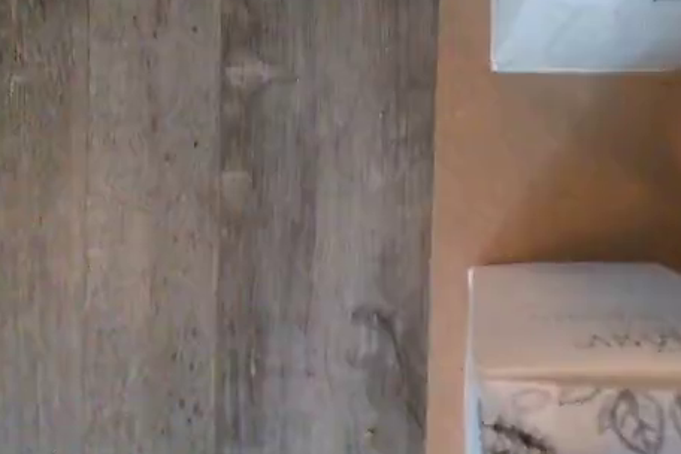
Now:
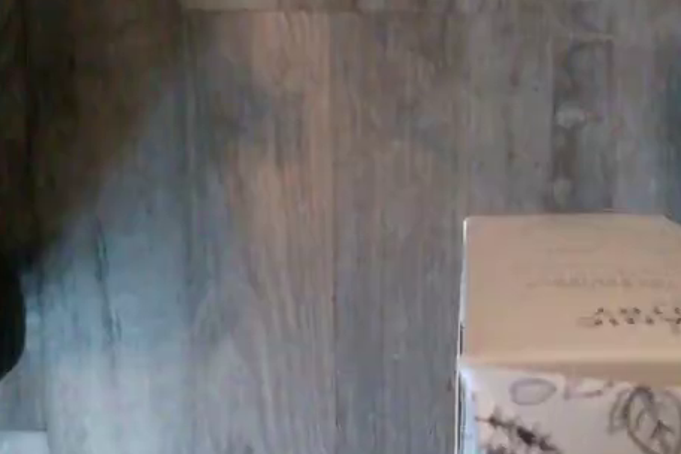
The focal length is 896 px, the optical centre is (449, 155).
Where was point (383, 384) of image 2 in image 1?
out of view
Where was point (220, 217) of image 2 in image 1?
out of view
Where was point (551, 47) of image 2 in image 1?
out of view
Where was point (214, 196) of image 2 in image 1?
out of view
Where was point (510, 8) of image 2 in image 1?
out of view
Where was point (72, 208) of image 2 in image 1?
out of view
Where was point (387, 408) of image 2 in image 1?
out of view
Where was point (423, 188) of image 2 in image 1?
[17, 184]
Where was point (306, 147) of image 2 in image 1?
out of view
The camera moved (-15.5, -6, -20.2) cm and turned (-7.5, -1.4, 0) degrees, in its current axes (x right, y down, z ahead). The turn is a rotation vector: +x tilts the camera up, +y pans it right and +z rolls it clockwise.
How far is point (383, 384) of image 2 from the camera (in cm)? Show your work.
Same point in image 1: out of view, so can't triangulate
Depth ≈ 60.5 cm
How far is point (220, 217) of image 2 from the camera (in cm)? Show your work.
Same point in image 1: out of view, so can't triangulate
Depth ≈ 59.0 cm
